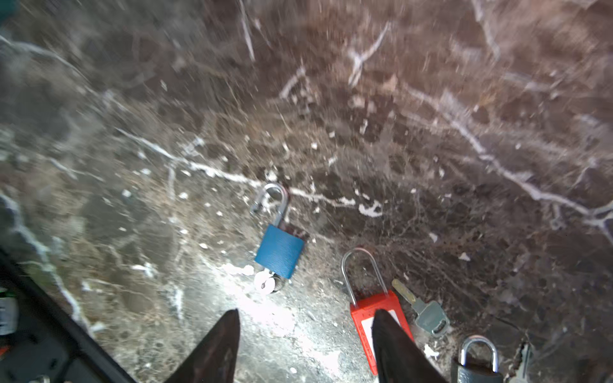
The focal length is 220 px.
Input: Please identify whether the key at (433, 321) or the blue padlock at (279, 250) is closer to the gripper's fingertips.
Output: The blue padlock
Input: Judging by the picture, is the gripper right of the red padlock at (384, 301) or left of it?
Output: Left
